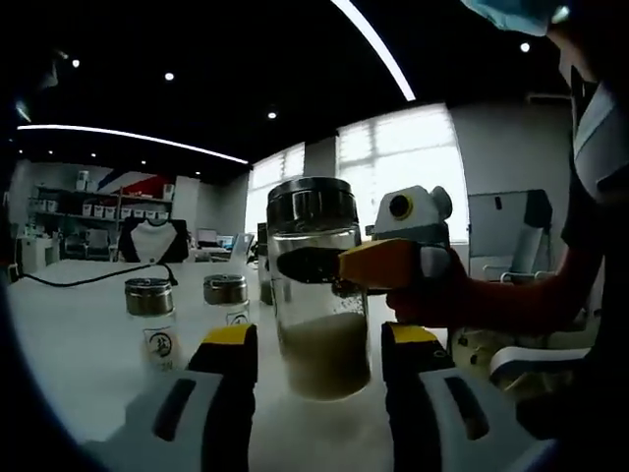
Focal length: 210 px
I want to know how far pixel [426, 114] is from the camera.
A) 2.12 metres B) 1.06 metres C) 1.50 metres D) 0.75 metres
A
Length of the straight line joining pixel [353, 174] and pixel [341, 158]?
A) 0.68 metres B) 0.18 metres C) 0.35 metres
C
Checking: how far is pixel [488, 204] from my camera right now?
A) 1.46 metres B) 2.22 metres C) 3.37 metres D) 5.12 metres
A
how far away is pixel [162, 212] from the camera in this shot
A) 6.57 metres B) 11.35 metres C) 3.80 metres
C
